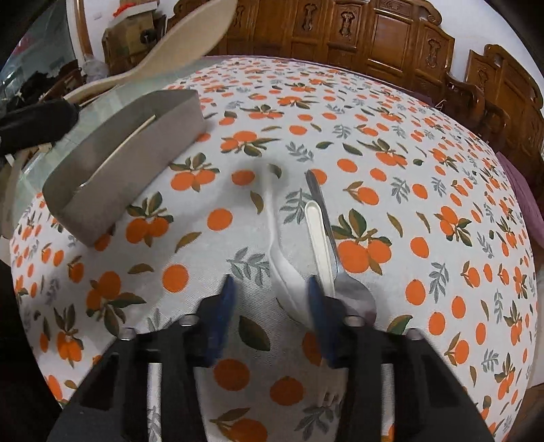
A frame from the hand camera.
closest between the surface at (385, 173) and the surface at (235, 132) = the surface at (385, 173)
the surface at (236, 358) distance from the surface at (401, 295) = 12.1 cm
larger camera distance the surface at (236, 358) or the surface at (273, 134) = the surface at (273, 134)
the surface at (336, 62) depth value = 82.2 cm
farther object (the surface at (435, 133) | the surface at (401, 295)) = the surface at (435, 133)
